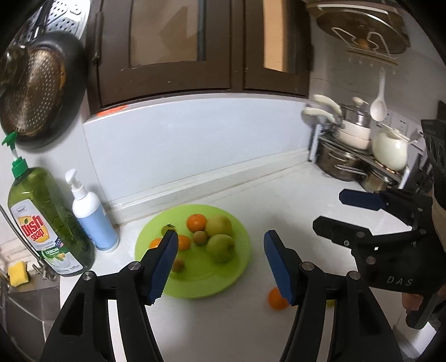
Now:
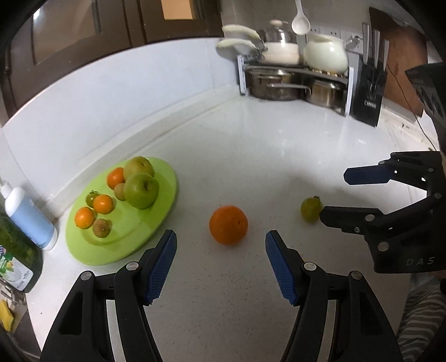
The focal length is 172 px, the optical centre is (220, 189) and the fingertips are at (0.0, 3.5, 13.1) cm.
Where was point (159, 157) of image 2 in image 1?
[232, 211]
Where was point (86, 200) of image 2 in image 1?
[162, 230]
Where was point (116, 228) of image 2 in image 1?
[188, 268]
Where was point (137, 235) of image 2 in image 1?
[208, 284]
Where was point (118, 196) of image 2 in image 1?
[196, 241]
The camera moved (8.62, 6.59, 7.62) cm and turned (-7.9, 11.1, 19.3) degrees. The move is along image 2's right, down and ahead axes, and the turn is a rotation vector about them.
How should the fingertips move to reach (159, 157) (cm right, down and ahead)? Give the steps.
Same point in image 1: (232, 211)
Lens distortion: too large to triangulate
Depth ≈ 33.9 cm
Right of the camera ≈ -13.0 cm
Down from the camera ≈ -6.6 cm
Offset = (right, down, depth) - fingertips = (-13.0, -6.6, 33.9) - (0.0, 3.5, 13.1) = (-13.0, -10.1, 20.8) cm
Between the fingers? no
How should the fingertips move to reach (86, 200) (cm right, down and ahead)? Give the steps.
Same point in image 1: (162, 230)
Lens distortion: too large to triangulate
Depth ≈ 23.2 cm
Right of the camera ≈ -23.5 cm
Down from the camera ≈ 1.9 cm
Offset = (right, down, depth) - fingertips = (-23.5, 1.9, 23.2) - (0.0, 3.5, 13.1) = (-23.5, -1.6, 10.1) cm
Between the fingers? no
